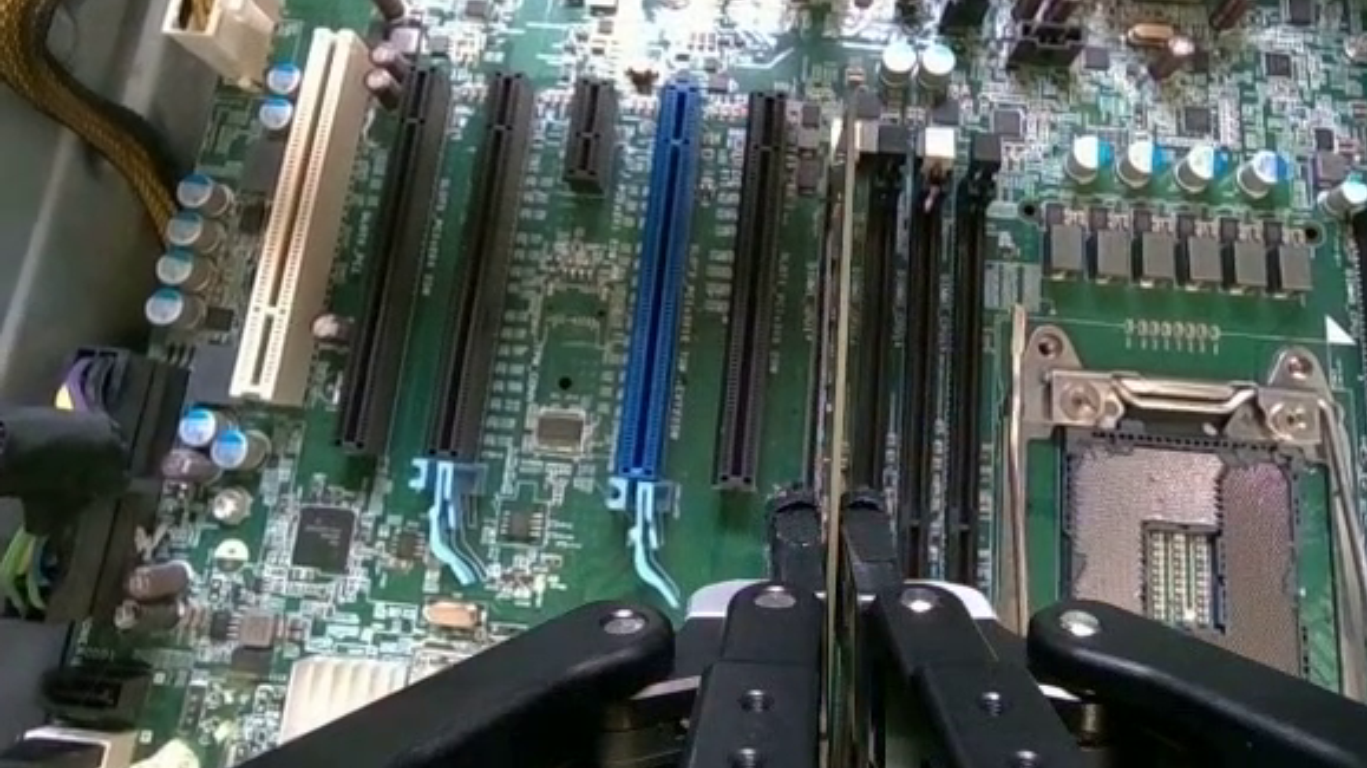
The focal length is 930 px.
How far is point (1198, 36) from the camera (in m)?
0.229
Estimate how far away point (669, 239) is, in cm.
20.8
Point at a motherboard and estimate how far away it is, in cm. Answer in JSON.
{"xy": [690, 237], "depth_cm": 21.5}
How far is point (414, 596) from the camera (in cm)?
19.5
